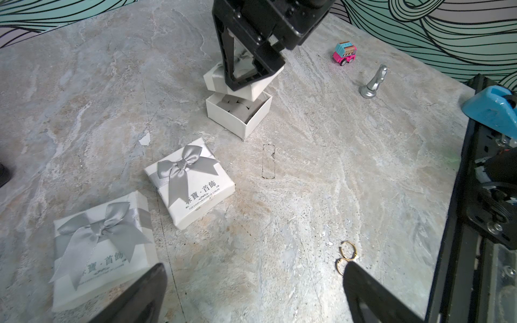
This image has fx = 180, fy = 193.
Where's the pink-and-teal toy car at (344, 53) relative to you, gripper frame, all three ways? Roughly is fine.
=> Right: 7 in, then up: 4 in, then forward: 14 in.
